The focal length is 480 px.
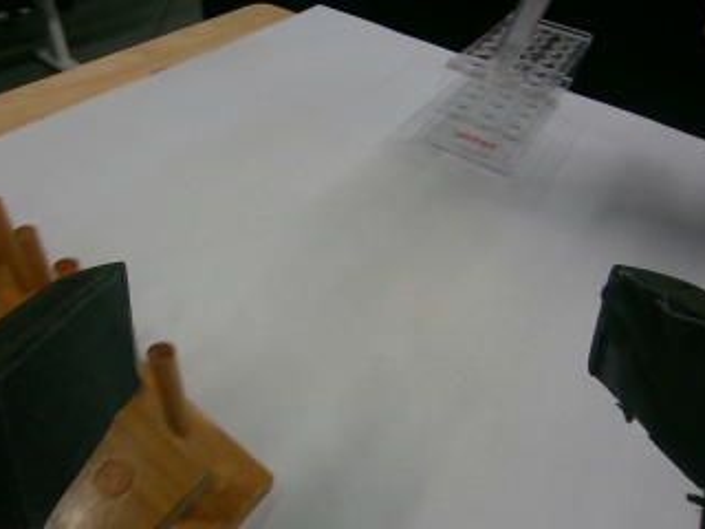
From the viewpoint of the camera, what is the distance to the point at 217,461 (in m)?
0.199

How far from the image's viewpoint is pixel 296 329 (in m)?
0.271

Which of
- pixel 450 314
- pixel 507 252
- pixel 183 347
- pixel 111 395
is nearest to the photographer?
pixel 111 395

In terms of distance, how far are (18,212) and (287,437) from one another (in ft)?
0.766

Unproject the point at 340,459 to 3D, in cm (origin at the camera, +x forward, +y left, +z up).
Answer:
(22.4, 0.6, -9.1)

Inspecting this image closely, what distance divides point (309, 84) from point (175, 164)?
0.180m

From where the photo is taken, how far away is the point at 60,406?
0.064 metres

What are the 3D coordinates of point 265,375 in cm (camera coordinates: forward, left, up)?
(24.8, 4.6, -5.8)

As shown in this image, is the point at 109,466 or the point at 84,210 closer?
the point at 109,466

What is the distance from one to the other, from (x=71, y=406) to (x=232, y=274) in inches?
8.97

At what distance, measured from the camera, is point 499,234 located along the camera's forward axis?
0.355 meters

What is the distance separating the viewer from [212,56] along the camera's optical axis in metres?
0.490

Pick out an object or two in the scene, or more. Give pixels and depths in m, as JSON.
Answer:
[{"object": "wooden rack", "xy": [148, 463], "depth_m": 0.129}]

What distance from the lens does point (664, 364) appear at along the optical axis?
0.075 metres

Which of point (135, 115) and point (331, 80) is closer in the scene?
point (135, 115)

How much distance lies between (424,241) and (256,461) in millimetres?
193

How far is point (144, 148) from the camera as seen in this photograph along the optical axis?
14.37 inches

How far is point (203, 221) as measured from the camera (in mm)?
320
